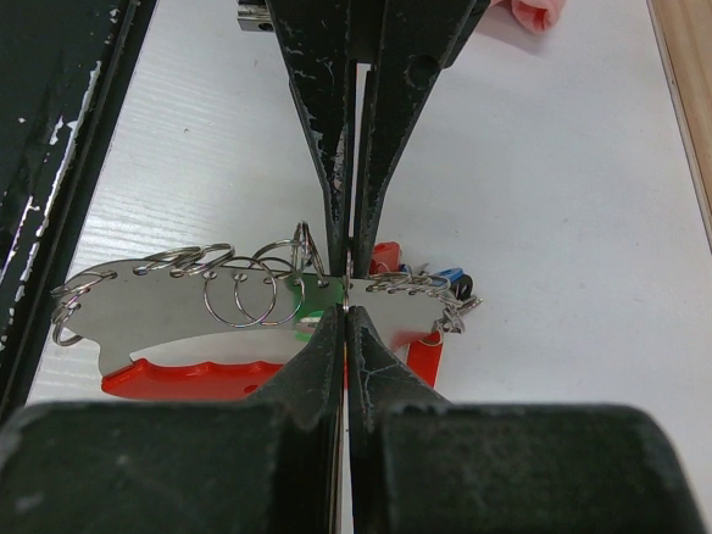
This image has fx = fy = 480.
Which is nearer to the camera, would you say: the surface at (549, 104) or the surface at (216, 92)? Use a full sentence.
Looking at the surface at (549, 104) and the surface at (216, 92), the camera sits closer to the surface at (216, 92).
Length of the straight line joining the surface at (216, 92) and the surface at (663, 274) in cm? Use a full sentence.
Between the surface at (216, 92) and the surface at (663, 274), the distance is 30.5cm.
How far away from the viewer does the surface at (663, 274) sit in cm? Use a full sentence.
The camera is separated from the surface at (663, 274) by 31.7cm.
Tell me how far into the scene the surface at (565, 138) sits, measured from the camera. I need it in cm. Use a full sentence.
The distance from the camera to the surface at (565, 138) is 32.1cm.
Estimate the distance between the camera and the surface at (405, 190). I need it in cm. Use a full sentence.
Looking through the camera, the surface at (405, 190) is about 27.5cm away.
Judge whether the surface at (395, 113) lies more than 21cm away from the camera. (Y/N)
N
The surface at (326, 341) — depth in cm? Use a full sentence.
The depth of the surface at (326, 341) is 11.0cm.
